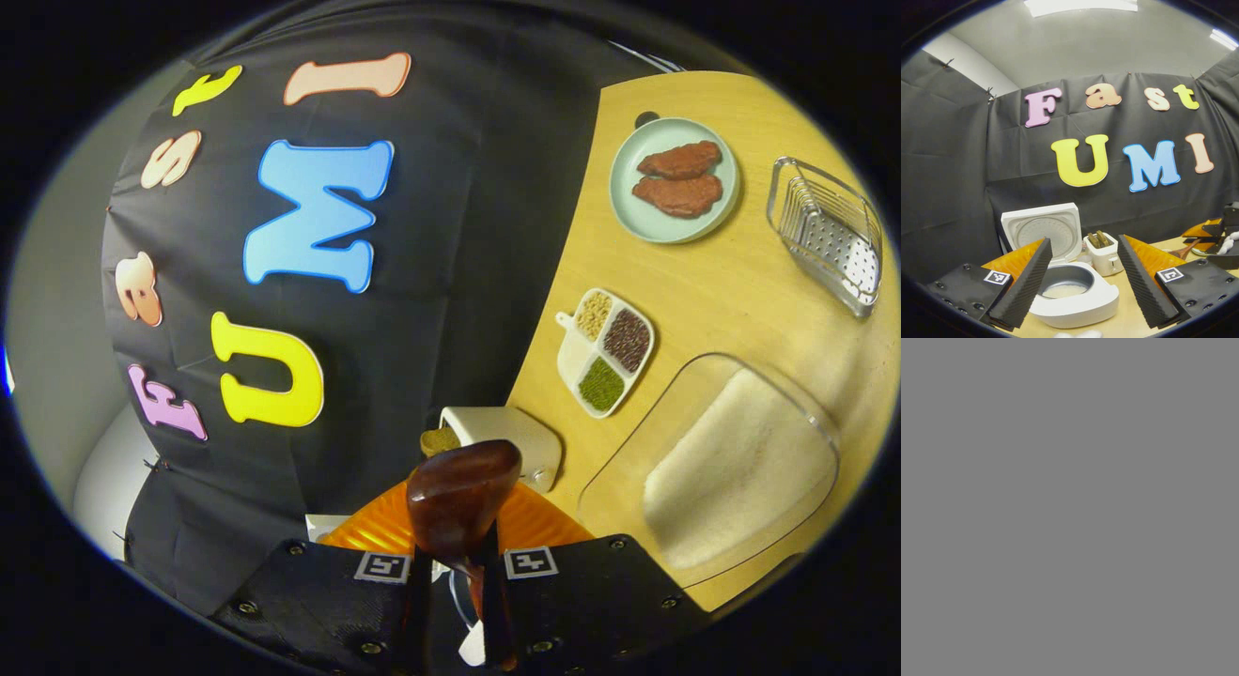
straight-line distance point [1155, 190] to the white toaster at [1103, 253] (inches) ... 22.1
the white toaster at [1103, 253] distance to camera (inches) ... 20.6
point [1044, 91] z-depth (inches) ... 41.4
